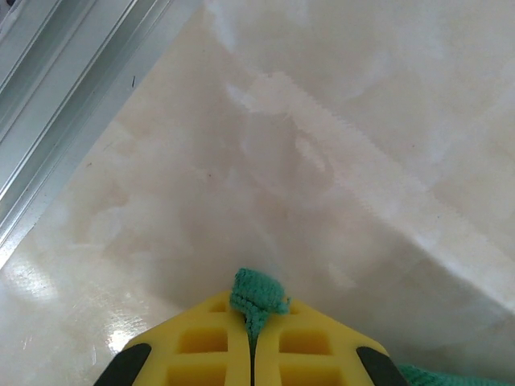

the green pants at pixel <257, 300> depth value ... 8 cm
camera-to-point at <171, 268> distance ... 10 cm
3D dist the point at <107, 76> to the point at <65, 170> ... 3 cm
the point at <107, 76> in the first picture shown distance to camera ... 10 cm
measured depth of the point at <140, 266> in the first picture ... 10 cm
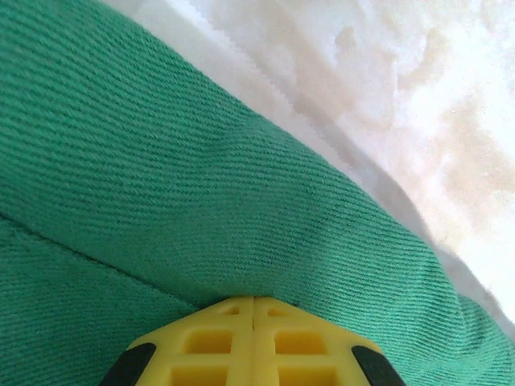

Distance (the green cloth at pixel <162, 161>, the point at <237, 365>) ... 5 cm
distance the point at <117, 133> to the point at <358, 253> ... 7 cm
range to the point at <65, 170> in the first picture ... 10 cm
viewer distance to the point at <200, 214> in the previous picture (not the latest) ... 9 cm
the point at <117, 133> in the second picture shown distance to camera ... 7 cm
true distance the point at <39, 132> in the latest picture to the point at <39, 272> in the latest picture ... 3 cm
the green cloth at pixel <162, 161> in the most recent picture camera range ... 7 cm
